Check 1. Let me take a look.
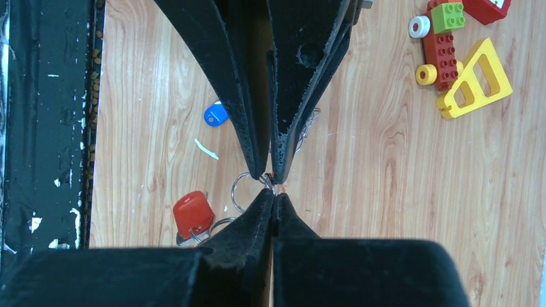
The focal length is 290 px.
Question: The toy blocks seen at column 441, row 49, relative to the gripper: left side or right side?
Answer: Easy: right.

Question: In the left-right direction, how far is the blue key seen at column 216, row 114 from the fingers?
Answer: About 0.072 meters left, I think.

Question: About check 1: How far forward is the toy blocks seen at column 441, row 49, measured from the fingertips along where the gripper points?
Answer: Approximately 0.278 meters.

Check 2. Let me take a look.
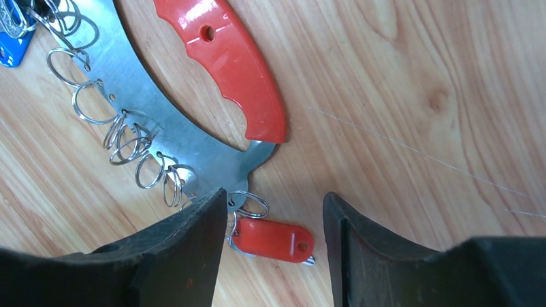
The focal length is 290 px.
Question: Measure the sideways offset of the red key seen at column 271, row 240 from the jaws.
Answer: Best guess: 0.002 meters left.

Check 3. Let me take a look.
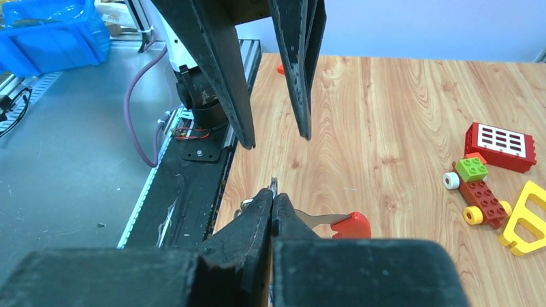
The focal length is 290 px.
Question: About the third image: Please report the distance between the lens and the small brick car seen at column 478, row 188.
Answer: 0.451 meters from the camera.

